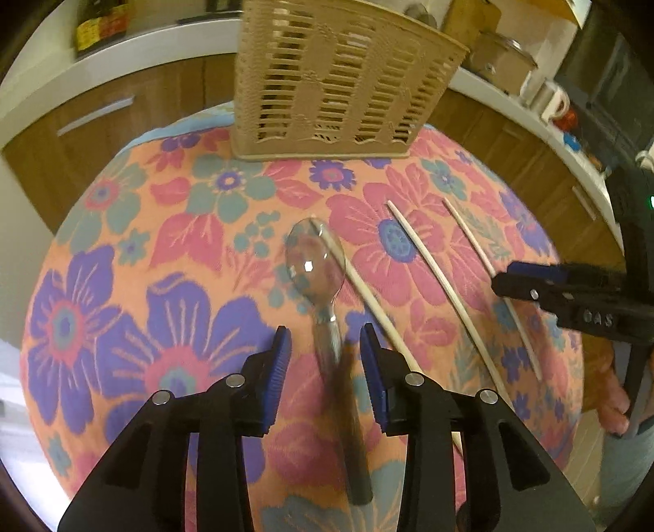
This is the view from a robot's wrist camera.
Query: what is distance of the surface at <508, 215> to the camera
Result: 0.257 m
Query: Which object, the surface at <481, 259> or the surface at <147, 348>, has more distance to the camera?
Result: the surface at <481, 259>
Query: Give me the range from the camera to the surface at <422, 216>.
Result: 0.203 m
Query: I wonder if the surface at <383, 364> is further away from the camera than the surface at <172, 406>. (Y/N)
Result: Y
